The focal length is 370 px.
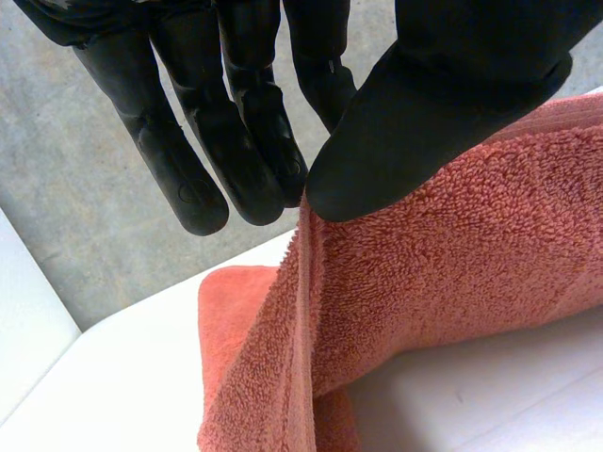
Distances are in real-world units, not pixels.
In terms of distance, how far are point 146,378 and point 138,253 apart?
0.323m

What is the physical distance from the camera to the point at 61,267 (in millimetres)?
626

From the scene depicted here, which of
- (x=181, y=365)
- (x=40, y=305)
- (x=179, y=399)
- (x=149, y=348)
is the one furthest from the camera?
(x=40, y=305)

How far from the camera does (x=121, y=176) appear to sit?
61.9 cm

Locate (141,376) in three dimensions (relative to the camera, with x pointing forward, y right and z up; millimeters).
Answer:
(377, -165, -151)

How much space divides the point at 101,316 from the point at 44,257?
13.7 cm

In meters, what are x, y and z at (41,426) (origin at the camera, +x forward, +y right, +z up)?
(0.366, -0.260, -0.197)

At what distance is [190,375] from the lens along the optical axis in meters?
0.336

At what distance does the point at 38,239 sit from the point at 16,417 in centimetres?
30.3

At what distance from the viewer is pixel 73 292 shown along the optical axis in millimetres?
637

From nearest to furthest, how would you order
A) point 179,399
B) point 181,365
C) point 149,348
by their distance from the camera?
1. point 179,399
2. point 181,365
3. point 149,348

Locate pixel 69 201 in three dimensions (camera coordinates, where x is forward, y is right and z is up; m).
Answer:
(0.610, -0.388, 0.047)

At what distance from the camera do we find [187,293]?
587 mm

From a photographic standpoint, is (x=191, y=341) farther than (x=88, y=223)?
No

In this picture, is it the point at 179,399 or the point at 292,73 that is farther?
the point at 292,73

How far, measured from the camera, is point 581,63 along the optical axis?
744 mm

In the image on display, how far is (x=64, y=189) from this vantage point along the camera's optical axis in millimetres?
606

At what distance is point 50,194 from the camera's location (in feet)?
1.978

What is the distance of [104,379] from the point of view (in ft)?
1.342

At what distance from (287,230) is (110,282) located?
325mm

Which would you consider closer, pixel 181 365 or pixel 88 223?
pixel 181 365

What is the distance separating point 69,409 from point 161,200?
13.86 inches

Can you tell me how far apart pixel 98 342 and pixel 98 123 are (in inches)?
13.59
